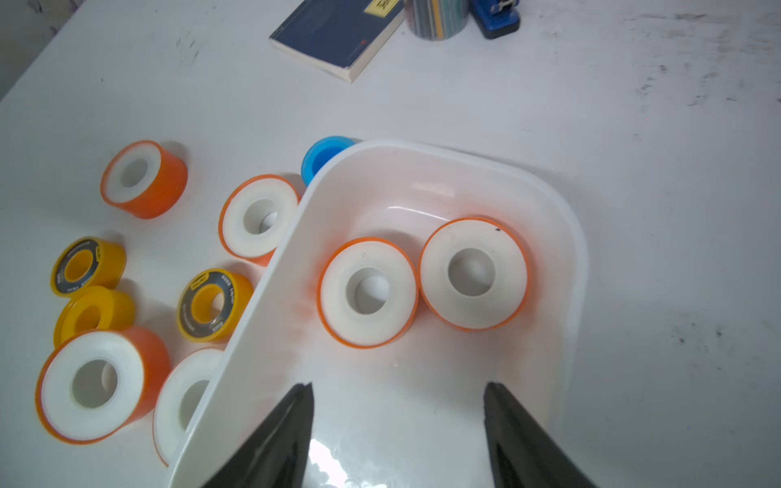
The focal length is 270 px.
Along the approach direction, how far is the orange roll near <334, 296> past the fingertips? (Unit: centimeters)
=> Around 9.2 centimeters forward.
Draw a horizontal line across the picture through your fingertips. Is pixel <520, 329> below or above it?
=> In the picture, pixel <520, 329> is above the fingertips.
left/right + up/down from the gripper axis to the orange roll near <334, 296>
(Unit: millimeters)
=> You'd move 42 millimeters left and 28 millimeters down.
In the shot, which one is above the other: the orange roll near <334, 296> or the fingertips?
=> In the shot, the orange roll near <334, 296> is above the fingertips.
